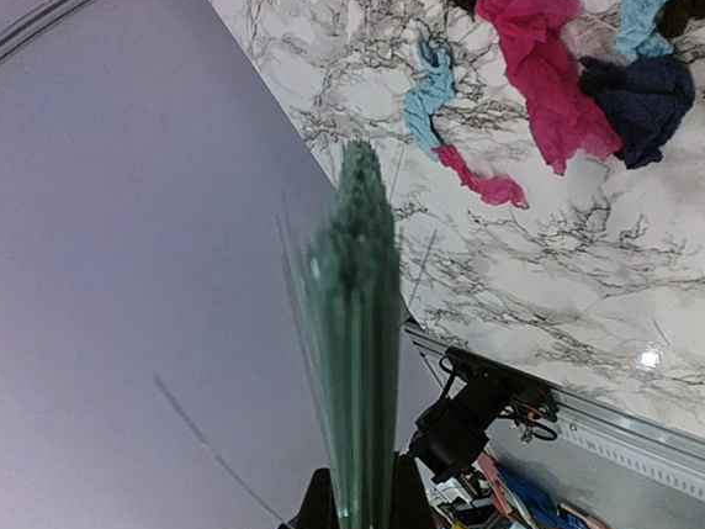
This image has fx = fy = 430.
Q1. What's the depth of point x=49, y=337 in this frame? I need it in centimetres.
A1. 48.8 cm or so.

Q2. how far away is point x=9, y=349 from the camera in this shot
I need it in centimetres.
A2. Around 45.9 cm.

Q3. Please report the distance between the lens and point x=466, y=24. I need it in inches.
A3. Roughly 9.1 in from the viewpoint.

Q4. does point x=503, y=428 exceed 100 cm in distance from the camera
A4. No.

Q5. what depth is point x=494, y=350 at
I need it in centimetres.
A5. Approximately 50.4 cm.

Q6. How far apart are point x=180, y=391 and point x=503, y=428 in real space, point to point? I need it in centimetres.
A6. Around 52.4 cm, point to point.

